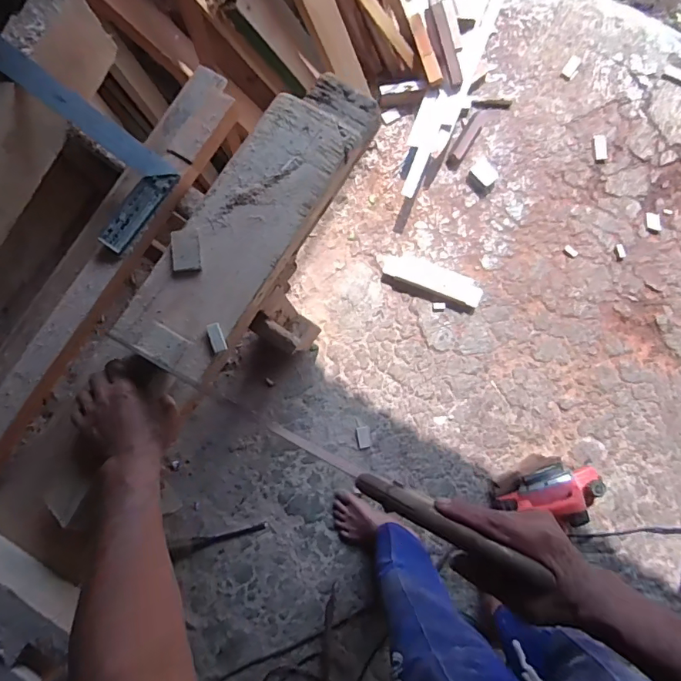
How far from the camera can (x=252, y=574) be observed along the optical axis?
1.226m

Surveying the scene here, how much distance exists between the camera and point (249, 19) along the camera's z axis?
38.40 inches

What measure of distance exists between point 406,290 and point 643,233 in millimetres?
701

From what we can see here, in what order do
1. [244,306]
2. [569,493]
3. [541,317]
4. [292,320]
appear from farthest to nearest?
[541,317]
[569,493]
[292,320]
[244,306]

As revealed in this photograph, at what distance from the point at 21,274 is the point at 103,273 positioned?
2.368ft

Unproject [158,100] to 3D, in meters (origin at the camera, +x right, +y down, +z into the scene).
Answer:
(-0.397, -0.523, 1.027)

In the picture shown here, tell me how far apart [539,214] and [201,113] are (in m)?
1.016

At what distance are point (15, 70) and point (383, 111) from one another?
0.997 m

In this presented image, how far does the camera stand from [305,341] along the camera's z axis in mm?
1289

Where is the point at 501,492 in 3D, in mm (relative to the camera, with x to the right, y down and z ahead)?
(417, 393, 1217)

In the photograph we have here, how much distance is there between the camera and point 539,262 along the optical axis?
135.5 cm

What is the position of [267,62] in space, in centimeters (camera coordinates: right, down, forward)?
(-16.5, -63.1, 107.0)

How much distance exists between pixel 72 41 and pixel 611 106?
1.421 m

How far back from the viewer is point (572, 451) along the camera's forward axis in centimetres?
126.1

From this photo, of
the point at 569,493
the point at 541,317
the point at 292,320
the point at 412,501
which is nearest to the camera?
the point at 412,501

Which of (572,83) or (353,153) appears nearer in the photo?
(353,153)

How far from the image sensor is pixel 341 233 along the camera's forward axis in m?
1.352

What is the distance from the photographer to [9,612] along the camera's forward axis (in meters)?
0.514

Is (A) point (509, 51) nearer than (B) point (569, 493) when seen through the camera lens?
No

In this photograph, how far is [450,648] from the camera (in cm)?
66.4

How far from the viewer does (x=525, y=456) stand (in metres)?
1.264

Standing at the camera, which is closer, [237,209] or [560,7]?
[237,209]

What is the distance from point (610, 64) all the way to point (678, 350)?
2.879 ft
